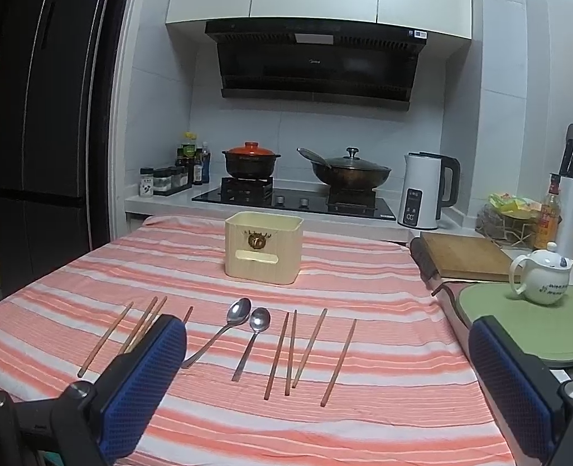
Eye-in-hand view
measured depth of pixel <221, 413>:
36.3 centimetres.
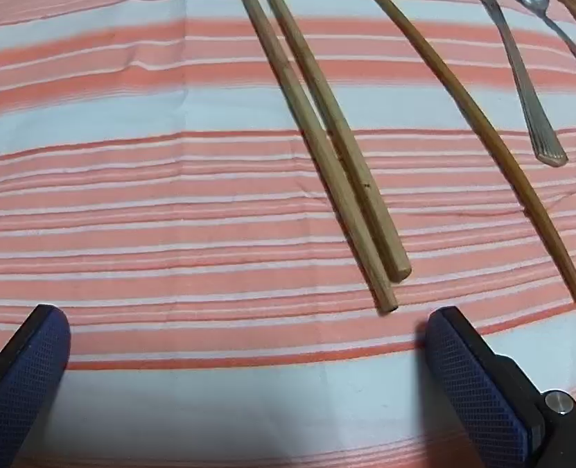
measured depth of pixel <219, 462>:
9.4 centimetres.
